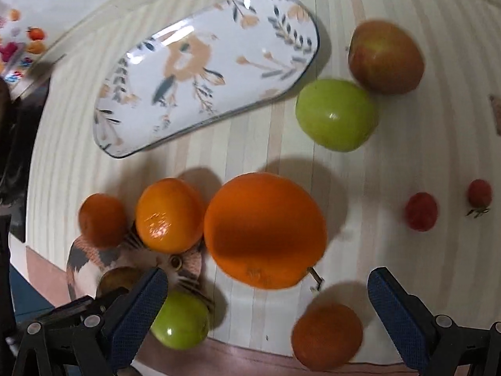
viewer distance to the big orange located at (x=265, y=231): 13.6 cm
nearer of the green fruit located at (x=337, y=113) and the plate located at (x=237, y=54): the green fruit
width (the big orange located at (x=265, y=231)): 7.2 cm
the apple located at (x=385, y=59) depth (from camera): 14.0 cm
